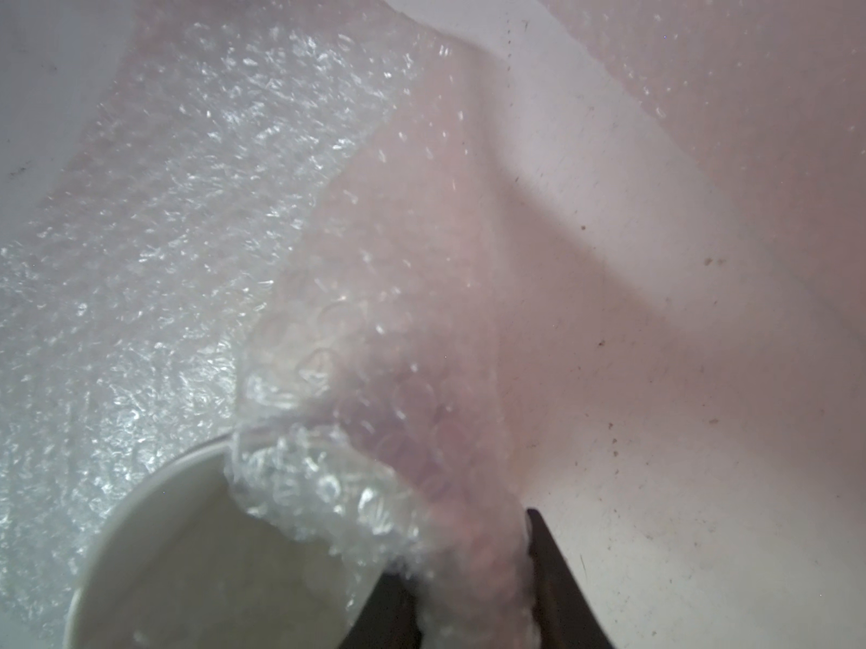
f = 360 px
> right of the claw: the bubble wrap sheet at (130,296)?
No
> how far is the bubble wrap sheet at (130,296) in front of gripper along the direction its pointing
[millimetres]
About 81 millimetres along the axis.
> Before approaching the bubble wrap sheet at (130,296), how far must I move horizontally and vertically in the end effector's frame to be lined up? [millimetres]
It's 152 millimetres to the left and 28 millimetres up in the gripper's frame.
